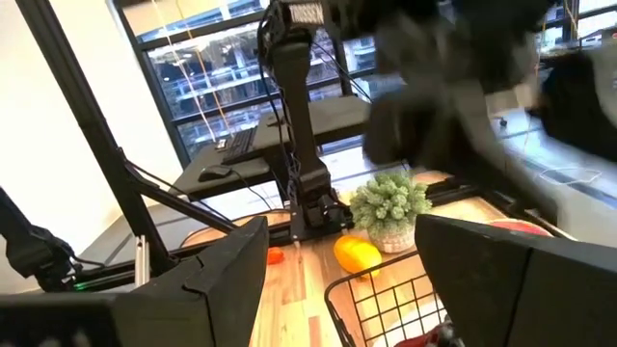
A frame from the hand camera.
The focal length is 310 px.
**Looking at this photo, what's the depth of the spot at pixel (299, 239) (centimeters)?**
about 68.5 cm

**please estimate depth for the spot at pixel (62, 121)
[centimeters]**
about 301.6 cm

**What's the range from the camera to the spot at pixel (502, 268) (centimeters)?**
about 6.6 cm

**The spot at pixel (459, 194) closer than the spot at pixel (108, 76)?**
yep

**So how far away from us is the spot at pixel (599, 218) in this picture (centimeters)?**
about 182.9 cm

**camera to the spot at pixel (129, 175) distance pls
[centimeters]**
about 62.5 cm

